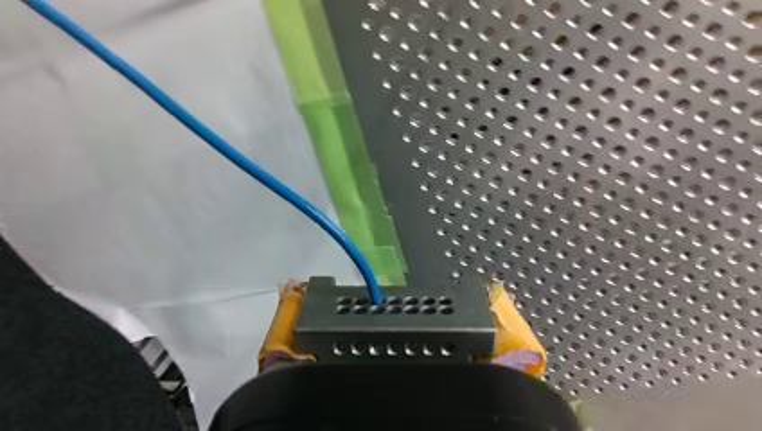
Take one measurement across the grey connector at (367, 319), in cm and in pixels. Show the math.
True size ≈ 4.1 cm
Edges: (297, 319), (493, 319)
Size in pixels = 493 - 297 = 196 px
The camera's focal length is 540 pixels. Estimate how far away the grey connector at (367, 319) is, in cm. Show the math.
Distance from the camera = focal length · true size / size in pixels = 540 · 4.1 / 196 = 11.3 cm
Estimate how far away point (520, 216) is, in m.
0.398
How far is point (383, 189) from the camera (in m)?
0.408
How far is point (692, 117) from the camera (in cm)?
33.7
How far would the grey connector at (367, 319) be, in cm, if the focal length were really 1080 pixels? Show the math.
Distance from the camera = focal length · true size / size in pixels = 1080 · 4.1 / 196 = 22.6 cm
